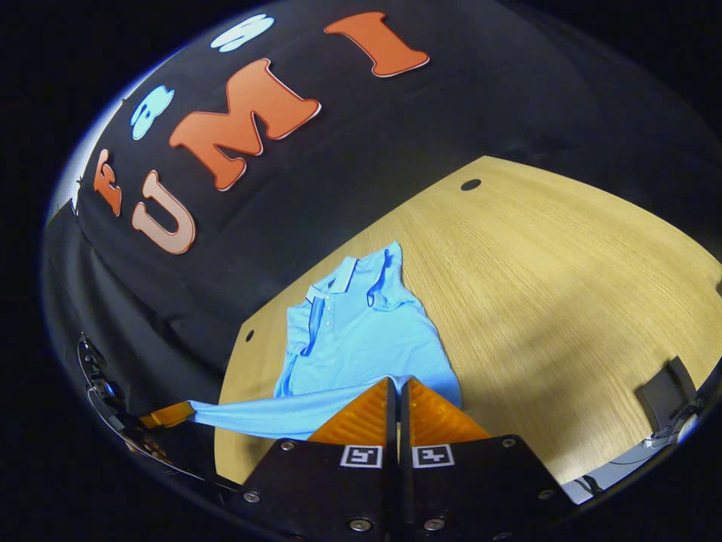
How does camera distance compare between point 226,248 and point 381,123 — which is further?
point 226,248

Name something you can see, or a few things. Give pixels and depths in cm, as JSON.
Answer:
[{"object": "blue shirt", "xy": [359, 339], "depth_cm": 36.0}, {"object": "wooden worktop", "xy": [572, 300], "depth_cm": 18.2}]

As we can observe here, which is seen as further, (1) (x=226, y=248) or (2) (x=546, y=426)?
(1) (x=226, y=248)

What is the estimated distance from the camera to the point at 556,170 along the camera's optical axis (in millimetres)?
473

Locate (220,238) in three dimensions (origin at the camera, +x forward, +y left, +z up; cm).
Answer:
(62.2, 41.7, 11.0)

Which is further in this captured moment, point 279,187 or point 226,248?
point 226,248

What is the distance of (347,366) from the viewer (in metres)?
0.333

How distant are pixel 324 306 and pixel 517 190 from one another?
462 millimetres

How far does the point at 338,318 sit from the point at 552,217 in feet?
1.354

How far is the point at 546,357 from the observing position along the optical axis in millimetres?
169

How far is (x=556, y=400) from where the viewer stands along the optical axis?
5.18 inches

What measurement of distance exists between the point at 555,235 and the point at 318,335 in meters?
0.435

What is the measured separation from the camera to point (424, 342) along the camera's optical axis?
0.282 meters

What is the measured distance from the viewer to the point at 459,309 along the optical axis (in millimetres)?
285

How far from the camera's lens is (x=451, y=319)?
28.2cm

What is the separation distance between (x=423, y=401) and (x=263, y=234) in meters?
0.643

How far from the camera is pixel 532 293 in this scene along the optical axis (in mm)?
226

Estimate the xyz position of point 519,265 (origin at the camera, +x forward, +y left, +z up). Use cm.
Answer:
(26.4, -20.3, 1.0)
